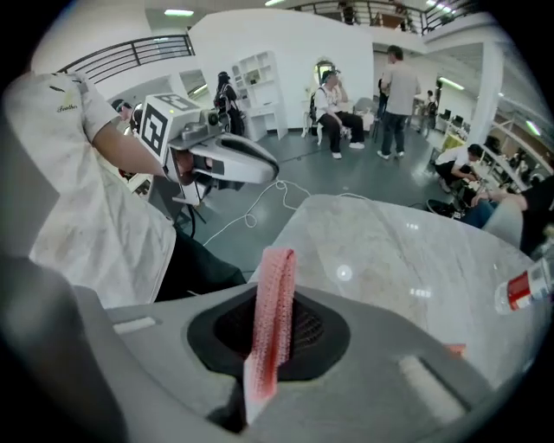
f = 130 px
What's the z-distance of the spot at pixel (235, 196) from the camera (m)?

The depth is 1.61m.

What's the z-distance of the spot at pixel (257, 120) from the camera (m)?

The depth is 2.65m.

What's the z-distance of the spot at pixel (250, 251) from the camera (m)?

The depth is 1.10m.

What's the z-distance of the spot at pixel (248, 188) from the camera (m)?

The depth is 1.66m.

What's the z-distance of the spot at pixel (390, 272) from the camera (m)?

The depth is 0.15m.

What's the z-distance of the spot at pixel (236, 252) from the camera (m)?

The depth is 1.12m.

